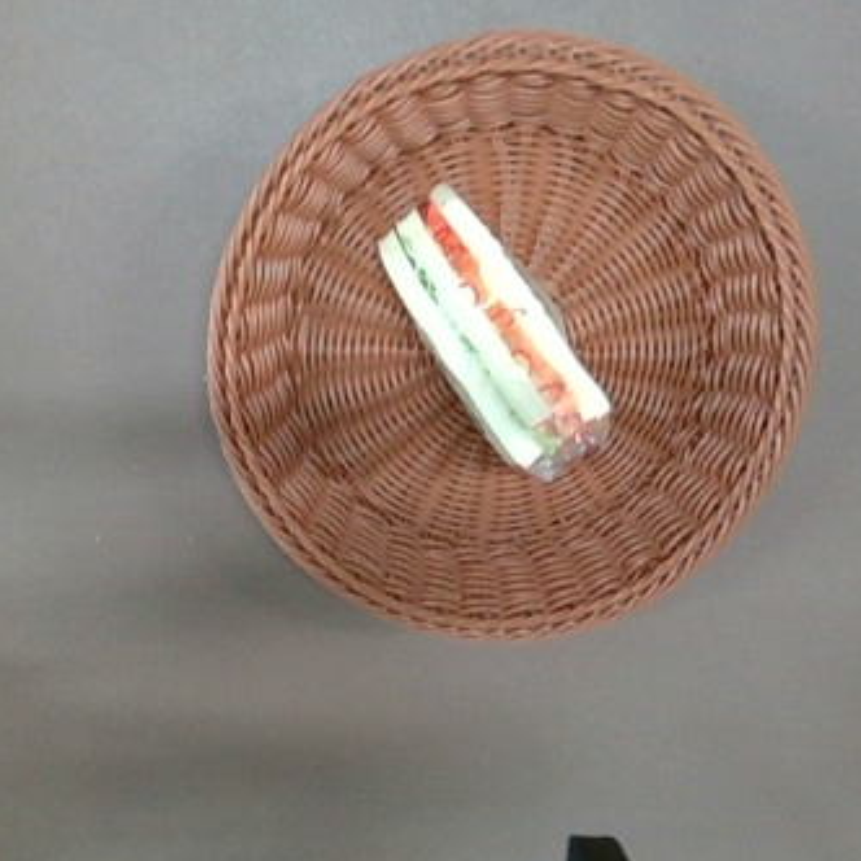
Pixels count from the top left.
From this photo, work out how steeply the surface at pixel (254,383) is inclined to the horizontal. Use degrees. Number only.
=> 60
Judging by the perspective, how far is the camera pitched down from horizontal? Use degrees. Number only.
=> 77
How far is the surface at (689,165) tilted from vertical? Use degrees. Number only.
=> 26
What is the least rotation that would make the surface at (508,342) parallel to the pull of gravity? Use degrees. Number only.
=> 46
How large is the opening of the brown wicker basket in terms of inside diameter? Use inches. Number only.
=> 10.8
